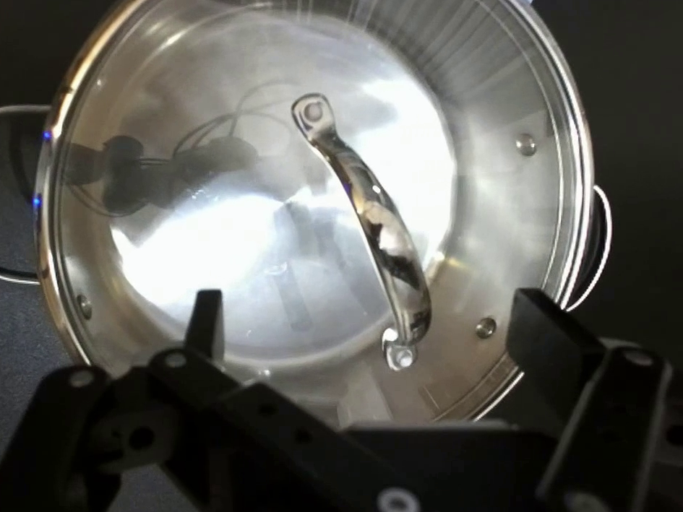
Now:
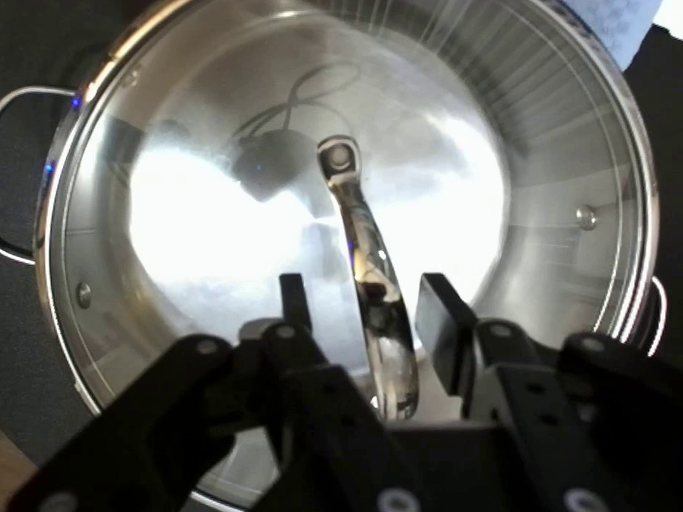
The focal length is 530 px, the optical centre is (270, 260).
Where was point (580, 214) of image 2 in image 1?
[519, 144]
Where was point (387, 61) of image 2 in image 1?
[321, 44]
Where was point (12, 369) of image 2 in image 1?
[10, 415]
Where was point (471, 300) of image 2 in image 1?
[439, 253]
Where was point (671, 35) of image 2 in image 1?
out of view
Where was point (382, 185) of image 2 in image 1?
hidden
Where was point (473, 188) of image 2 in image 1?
[421, 148]
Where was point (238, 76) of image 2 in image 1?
[184, 81]
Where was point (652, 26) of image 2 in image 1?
out of view
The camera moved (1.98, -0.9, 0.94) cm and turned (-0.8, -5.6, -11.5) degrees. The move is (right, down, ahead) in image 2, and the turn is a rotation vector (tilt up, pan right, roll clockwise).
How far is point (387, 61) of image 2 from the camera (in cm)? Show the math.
Match in image 1: (321, 44)
Lens distortion: small
Without the rotation = (321, 44) rotated by (0.8, 5.6, 11.5) degrees = (418, 51)
Parallax in x = 418 − 387 = 31 px
Pixels from centre = 418 − 270 = 148 px
Depth = (focal length × move right − pixels from centre × move ahead) ÷ parallax = (530 × 1.98 − 148 × 0.94) ÷ 31 = (1049.4 − 139.12) ÷ 31 = 910.28 ÷ 31 = 29.4 cm
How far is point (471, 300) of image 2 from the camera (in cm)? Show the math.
Match in image 1: (439, 253)
Lens distortion: small
Without the rotation = (439, 253) rotated by (0.8, 5.6, 11.5) degrees = (496, 286)
Parallax in x = 496 − 471 = 25 px
Pixels from centre = 496 − 270 = 226 px
Depth = (focal length × move right − pixels from centre × move ahead) ÷ parallax = (530 × 1.98 − 226 × 0.94) ÷ 25 = (1049.4 − 212.44) ÷ 25 = 836.96 ÷ 25 = 33.5 cm
